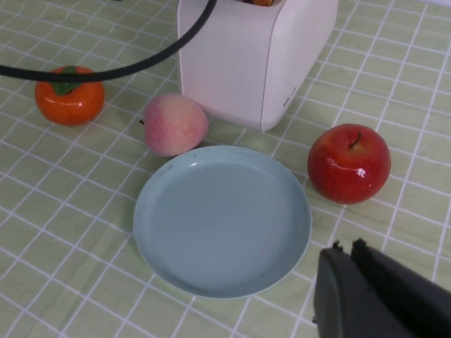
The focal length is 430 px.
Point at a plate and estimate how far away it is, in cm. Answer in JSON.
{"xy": [222, 220], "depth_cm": 46.5}
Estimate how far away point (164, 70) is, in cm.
63.5
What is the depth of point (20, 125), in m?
0.60
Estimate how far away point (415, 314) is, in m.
0.08
